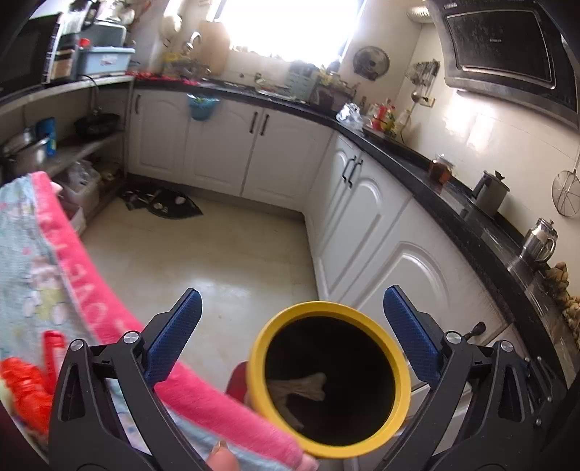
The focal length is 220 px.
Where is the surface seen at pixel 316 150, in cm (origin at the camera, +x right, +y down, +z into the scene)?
(15.6, -46.8, 123.4)

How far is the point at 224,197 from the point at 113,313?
127.1cm

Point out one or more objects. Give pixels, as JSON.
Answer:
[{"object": "soft cloth", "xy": [22, 267]}]

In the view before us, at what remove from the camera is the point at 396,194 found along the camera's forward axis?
568 millimetres

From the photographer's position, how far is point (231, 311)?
857 mm

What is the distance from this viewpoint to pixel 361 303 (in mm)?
617

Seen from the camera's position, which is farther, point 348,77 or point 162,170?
point 348,77

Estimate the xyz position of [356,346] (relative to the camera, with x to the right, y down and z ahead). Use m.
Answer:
(0.130, 0.223, 0.377)

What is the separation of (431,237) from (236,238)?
1.022 meters

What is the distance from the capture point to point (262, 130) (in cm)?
115.3

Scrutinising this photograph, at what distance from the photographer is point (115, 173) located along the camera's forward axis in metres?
1.036

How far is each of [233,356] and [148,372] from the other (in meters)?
0.778

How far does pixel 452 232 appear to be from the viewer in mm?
331

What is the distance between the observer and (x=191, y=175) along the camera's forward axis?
50.49 inches

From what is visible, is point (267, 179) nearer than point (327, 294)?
No

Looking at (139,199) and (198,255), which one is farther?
(139,199)

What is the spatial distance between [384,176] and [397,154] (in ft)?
0.654

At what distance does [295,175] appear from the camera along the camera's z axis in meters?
1.328
